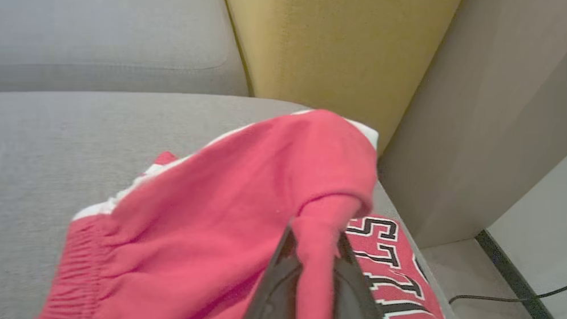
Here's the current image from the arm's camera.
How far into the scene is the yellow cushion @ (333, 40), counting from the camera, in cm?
about 44.4 cm
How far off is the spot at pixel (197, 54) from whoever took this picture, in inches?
about 20.6 in
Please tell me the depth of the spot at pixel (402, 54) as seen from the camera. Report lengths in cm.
about 47.4 cm
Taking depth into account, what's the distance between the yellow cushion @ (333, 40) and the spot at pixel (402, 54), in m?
about 0.125 m
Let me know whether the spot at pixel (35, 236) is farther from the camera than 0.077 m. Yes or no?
yes
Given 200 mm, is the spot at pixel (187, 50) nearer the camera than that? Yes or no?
no
